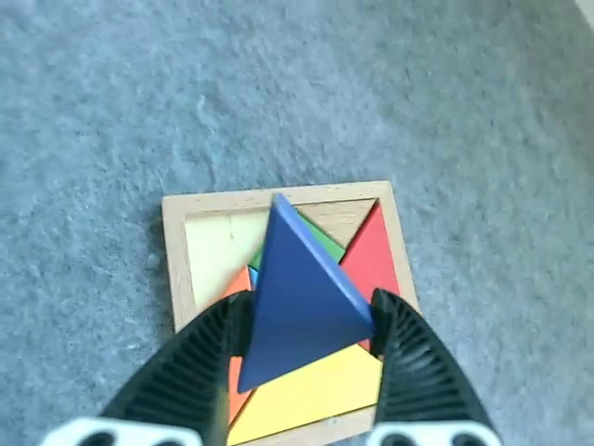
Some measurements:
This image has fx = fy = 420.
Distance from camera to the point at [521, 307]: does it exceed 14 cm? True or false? True
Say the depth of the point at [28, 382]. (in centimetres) 16.2 cm
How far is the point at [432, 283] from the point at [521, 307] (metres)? 0.062 m
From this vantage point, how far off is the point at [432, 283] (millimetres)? 233 mm
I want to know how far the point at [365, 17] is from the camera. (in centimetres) 26.4 cm
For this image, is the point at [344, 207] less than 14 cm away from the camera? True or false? False
